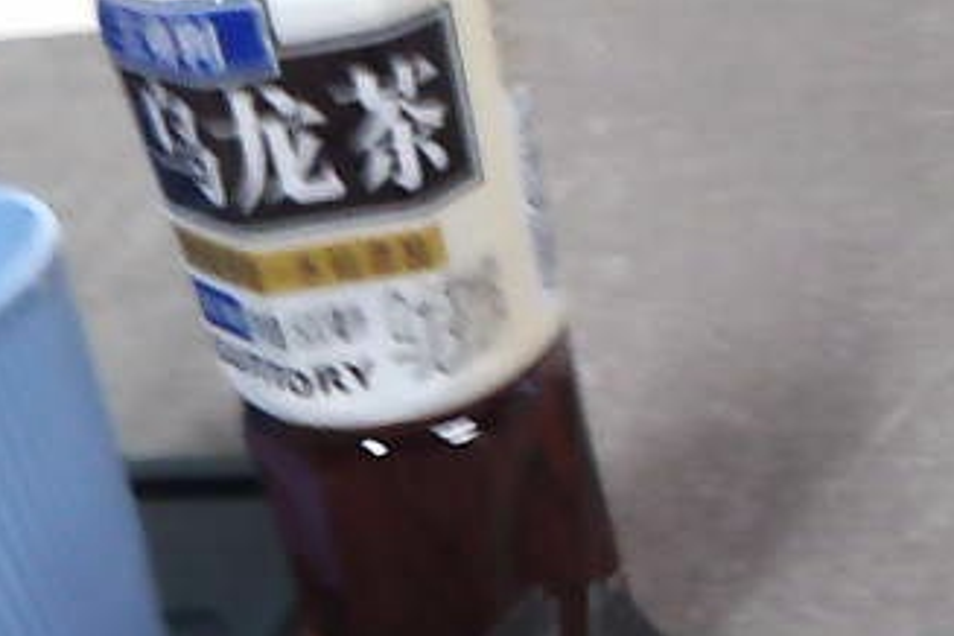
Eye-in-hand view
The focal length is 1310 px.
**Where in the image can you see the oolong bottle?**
x=374, y=234

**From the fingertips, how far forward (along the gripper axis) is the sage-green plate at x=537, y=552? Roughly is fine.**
Not in the image

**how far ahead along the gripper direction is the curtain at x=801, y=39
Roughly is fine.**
No curtain visible

